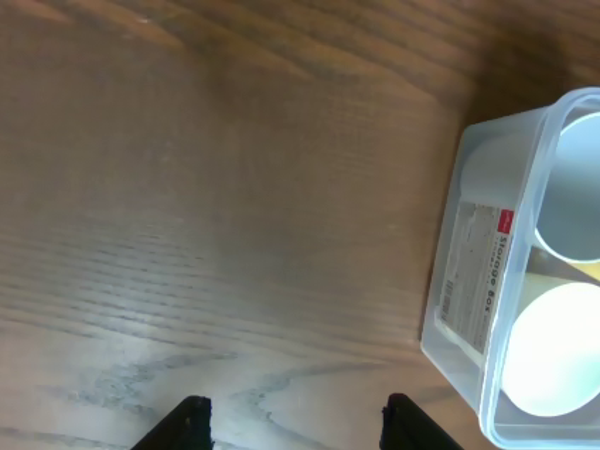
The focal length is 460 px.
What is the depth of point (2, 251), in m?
0.264
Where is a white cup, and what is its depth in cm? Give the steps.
Position in the image: (568, 334)
Endpoints: (552, 417), (578, 282)
Size in pixels = sqrt((578 - 552)**2 + (417 - 282)**2) = 137 px
True size ~ 7.6 cm
Depth = focal length * true size / size in pixels = 460 * 7.6 / 137 = 25.5 cm
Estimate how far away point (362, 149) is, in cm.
29.3
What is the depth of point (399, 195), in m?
0.304
